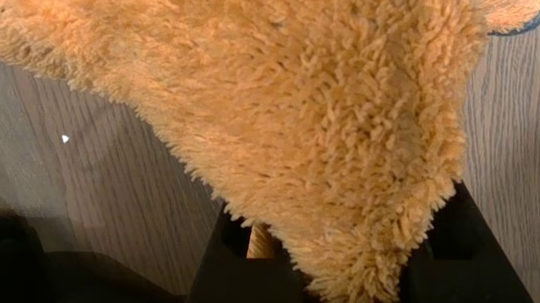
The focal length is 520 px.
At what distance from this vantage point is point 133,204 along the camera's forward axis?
507mm

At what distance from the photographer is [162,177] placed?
19.32 inches

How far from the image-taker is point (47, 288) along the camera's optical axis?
534 mm

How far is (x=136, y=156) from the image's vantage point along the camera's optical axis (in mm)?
481

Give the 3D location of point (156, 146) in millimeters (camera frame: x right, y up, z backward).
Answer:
(-103, 5, -479)

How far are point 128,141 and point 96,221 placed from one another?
9.8 cm

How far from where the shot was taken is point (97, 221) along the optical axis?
1.702 ft

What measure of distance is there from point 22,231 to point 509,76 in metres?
0.48

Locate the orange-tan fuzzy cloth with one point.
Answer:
(260, 67)

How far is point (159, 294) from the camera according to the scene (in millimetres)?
563

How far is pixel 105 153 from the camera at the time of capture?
0.48 m

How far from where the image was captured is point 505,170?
0.48 metres

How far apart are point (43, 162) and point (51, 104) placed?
63 millimetres

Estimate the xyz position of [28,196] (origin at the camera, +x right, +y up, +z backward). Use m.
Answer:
(-0.230, -0.042, -0.509)
